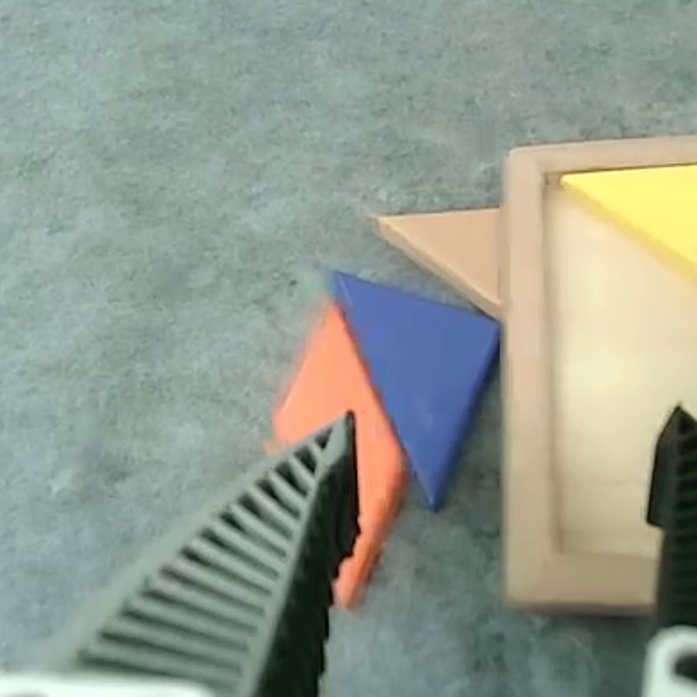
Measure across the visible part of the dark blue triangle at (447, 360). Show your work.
Physical size ≈ 3.2 cm
Endpoints: (378, 394), (499, 336)
Apparent size = √((499 − 378)² + (394 − 336)²) = 134 px
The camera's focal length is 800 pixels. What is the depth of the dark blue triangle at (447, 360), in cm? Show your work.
Distance from the camera = focal length × physical size ÷ apparent size = 800 × 3.2 ÷ 134 = 19.1 cm
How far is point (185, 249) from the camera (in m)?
0.229
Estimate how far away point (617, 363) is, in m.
0.189
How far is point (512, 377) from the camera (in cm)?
18.7
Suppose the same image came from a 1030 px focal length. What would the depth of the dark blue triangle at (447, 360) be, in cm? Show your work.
Distance from the camera = focal length × physical size ÷ apparent size = 1030 × 3.2 ÷ 134 = 24.6 cm
